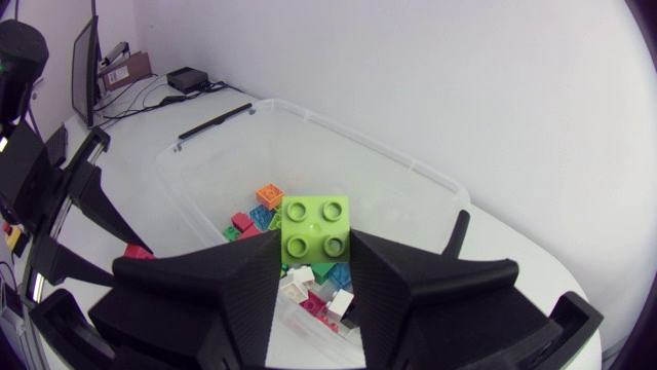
[INFO] the green brick @ (315,229)_width: 30 millimeters
[INFO] sensor-to-green brick @ (315,229) distance: 100 millimeters
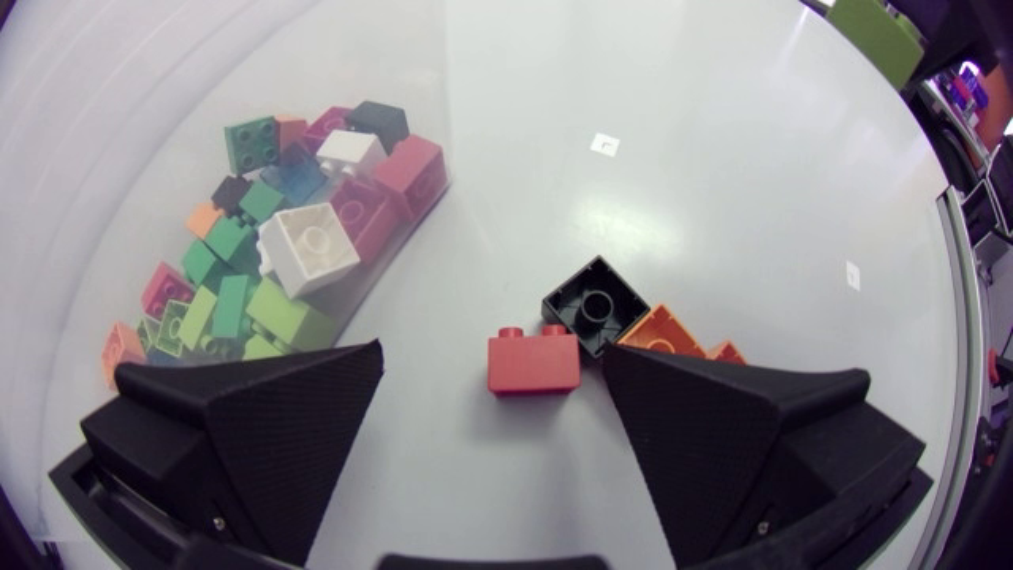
[INFO] sensor-to-black brick @ (597,301) distance: 137 millimeters
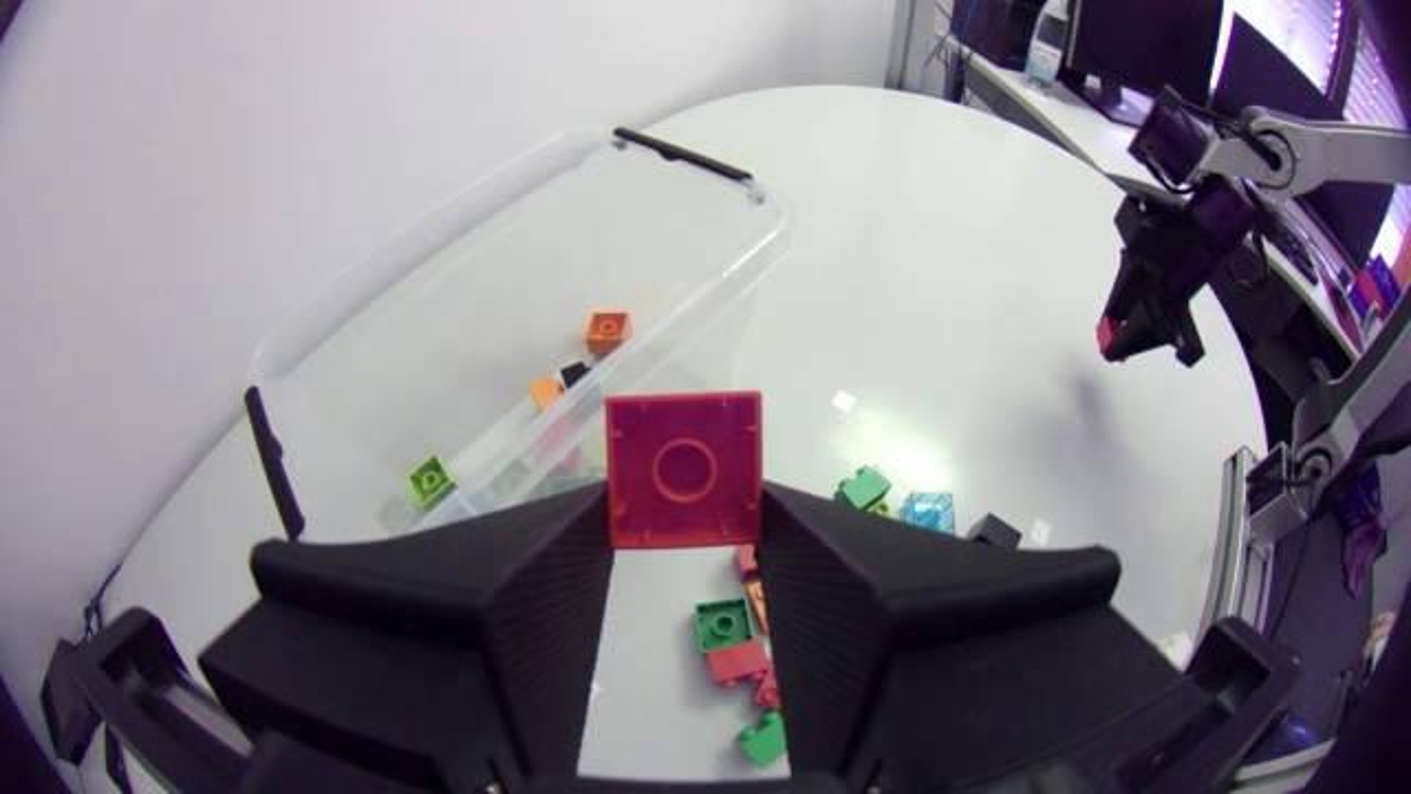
[INFO] sensor-to-red brick @ (686,468) distance: 100 millimeters
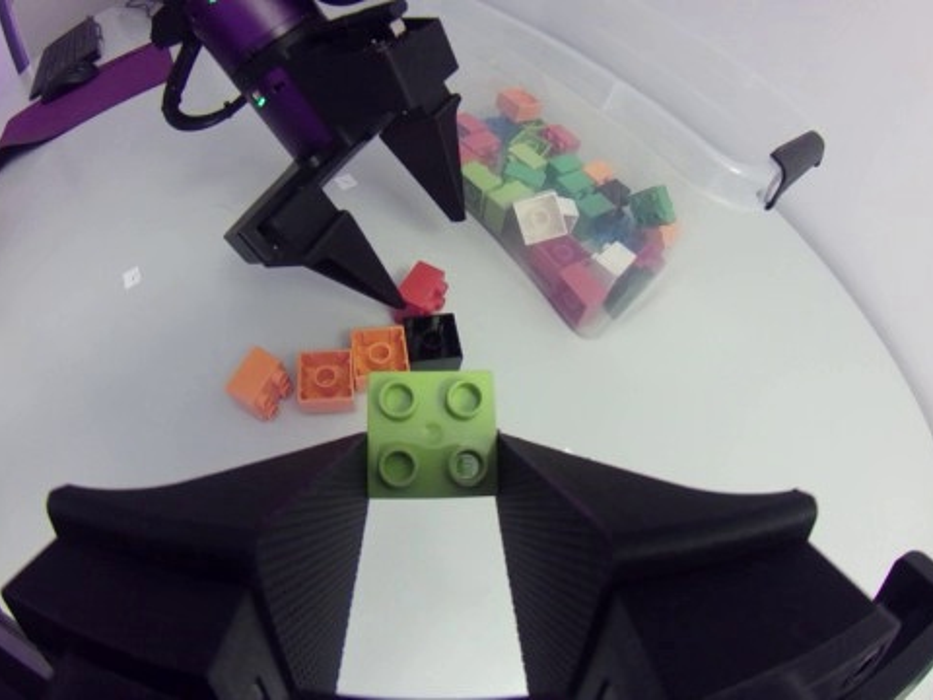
[INFO] sensor-to-light green duplo brick @ (432,432) distance: 99 millimeters
